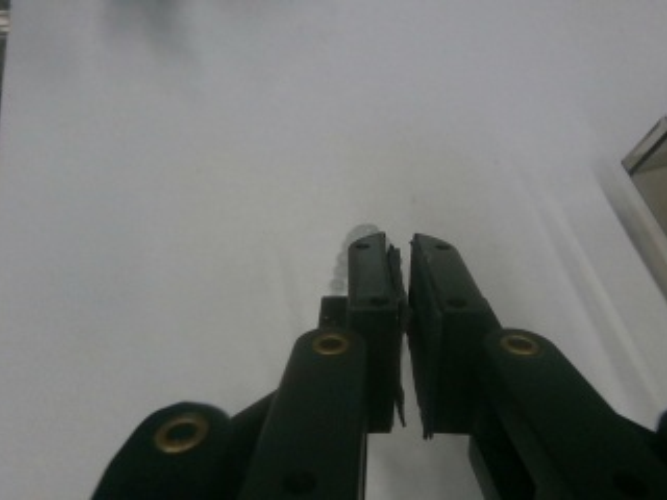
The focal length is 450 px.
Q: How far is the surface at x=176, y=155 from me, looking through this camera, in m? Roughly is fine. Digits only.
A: 0.22
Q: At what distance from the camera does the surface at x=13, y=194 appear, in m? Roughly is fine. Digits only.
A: 0.21
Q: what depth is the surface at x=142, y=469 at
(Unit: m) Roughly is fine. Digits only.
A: 0.05
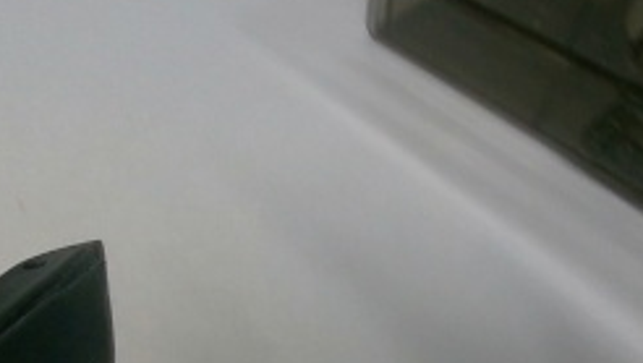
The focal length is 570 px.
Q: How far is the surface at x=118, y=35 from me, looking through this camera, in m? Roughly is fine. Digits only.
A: 0.25
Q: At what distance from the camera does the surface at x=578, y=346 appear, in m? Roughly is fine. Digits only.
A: 0.16
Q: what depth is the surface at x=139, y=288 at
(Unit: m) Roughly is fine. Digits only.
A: 0.17
